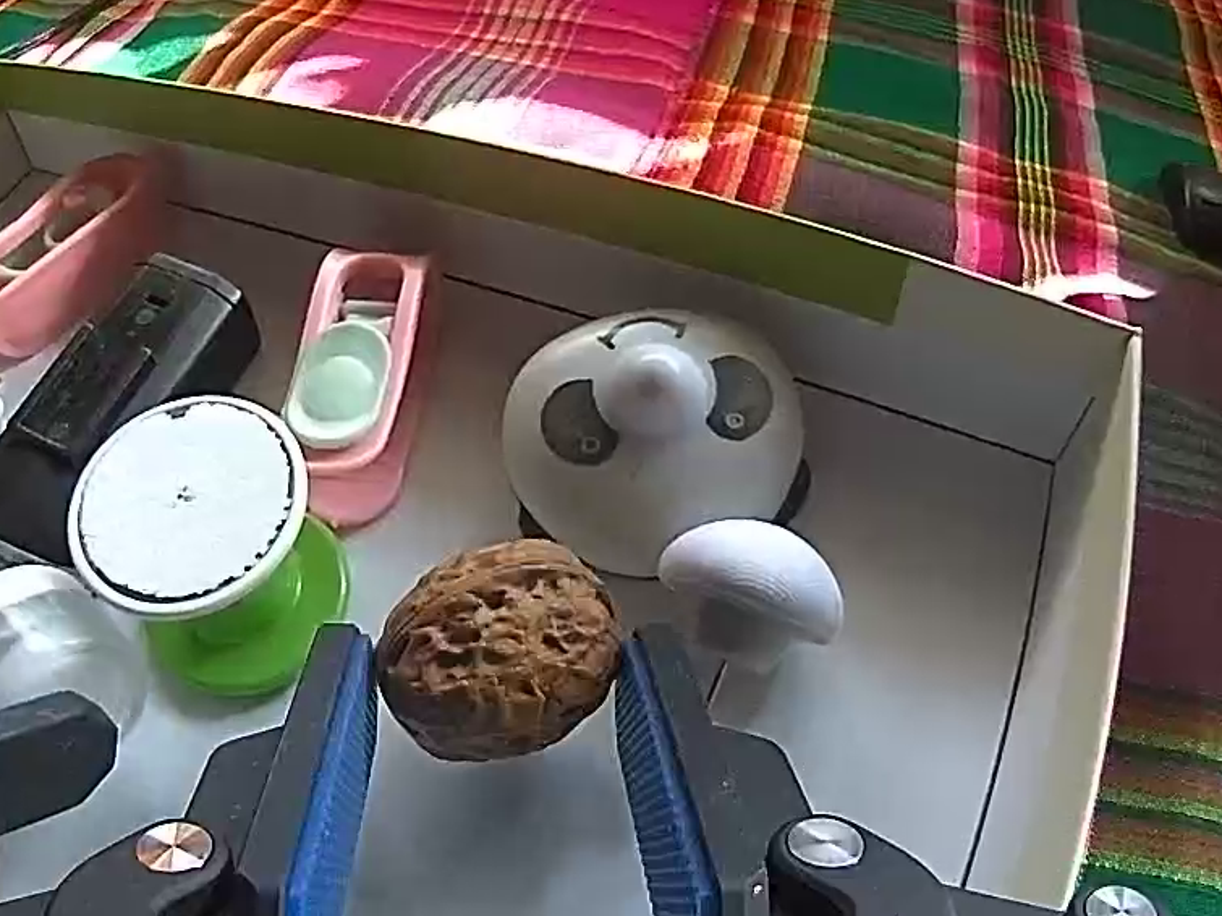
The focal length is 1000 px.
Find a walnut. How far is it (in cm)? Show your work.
Pixel: (496, 653)
Endpoints: (475, 551), (521, 753)
Span in pixels = √((521 - 475)² + (753 - 551)²) = 207 px
Actual span ≈ 2.5 cm
Depth = focal length × actual span / span in pixels = 1000 × 2.5 / 207 = 12.1 cm
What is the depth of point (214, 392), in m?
0.170
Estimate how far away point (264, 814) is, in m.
0.083
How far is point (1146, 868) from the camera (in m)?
0.109
